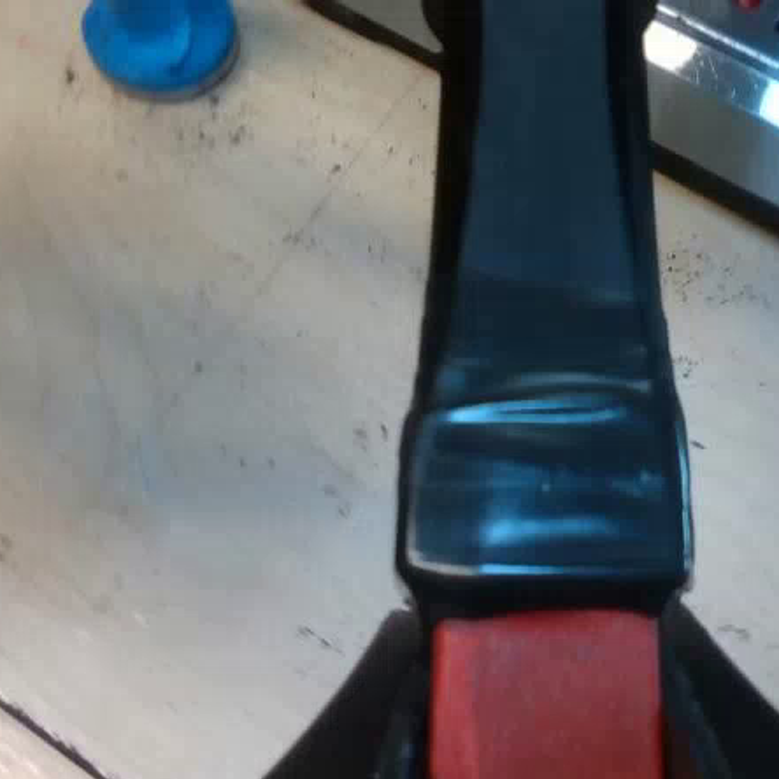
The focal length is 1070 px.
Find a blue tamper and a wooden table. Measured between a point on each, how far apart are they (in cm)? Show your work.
Blue tamper: pixel (160, 39), depth ≈ 35.5 cm
Wooden table: pixel (174, 404), depth ≈ 33.2 cm
Difference in the image plane ≈ 12.1 cm
Depth difference = 35.5 - 33.2 = 2.3 cm
Total distance = sqrt(difference in the image plane^2 + depth difference^2) = sqrt(12.1^2 + 2.3^2) = 12.3 cm
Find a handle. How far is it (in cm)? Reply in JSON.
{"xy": [543, 316], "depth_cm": 9.8}
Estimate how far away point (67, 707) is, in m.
0.299
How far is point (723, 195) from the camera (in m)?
0.366
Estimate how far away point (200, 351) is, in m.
0.339
